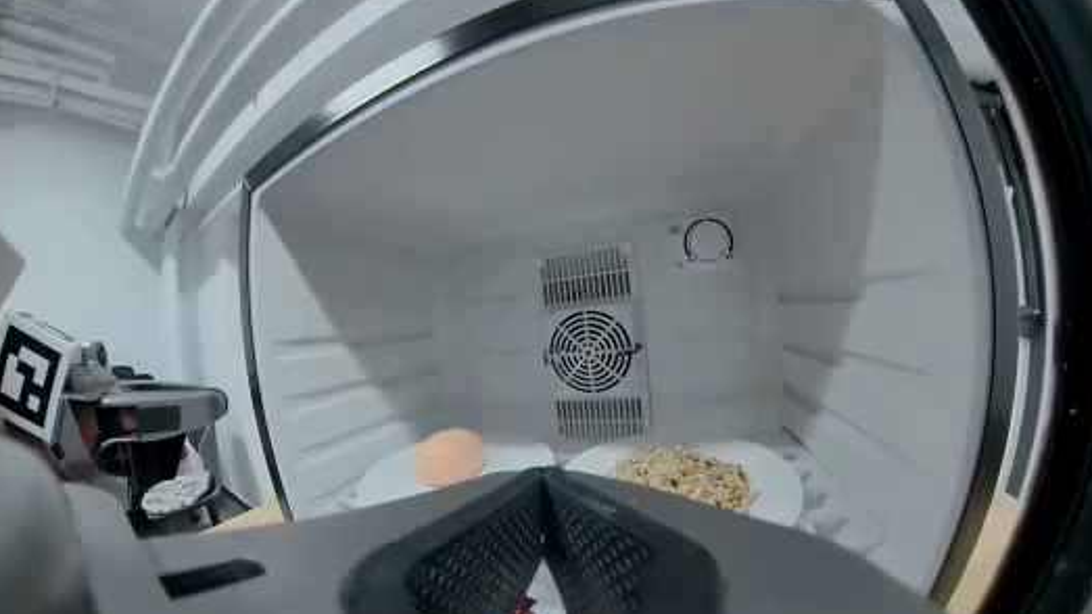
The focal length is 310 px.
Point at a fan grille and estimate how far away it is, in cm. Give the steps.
Position in the image: (596, 347)
Edges: (561, 321), (619, 379)
Size in pixels = sqrt((619 - 561)^2 + (379 - 321)^2) = 82 px
Physical size: about 8.0 cm
Depth = focal length * physical size / size in pixels = 310 * 8.0 / 82 = 30.2 cm
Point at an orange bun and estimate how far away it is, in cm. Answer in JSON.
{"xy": [449, 458], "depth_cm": 22.0}
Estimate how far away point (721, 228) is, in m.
0.266
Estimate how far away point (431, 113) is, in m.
0.134
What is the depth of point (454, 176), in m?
0.195
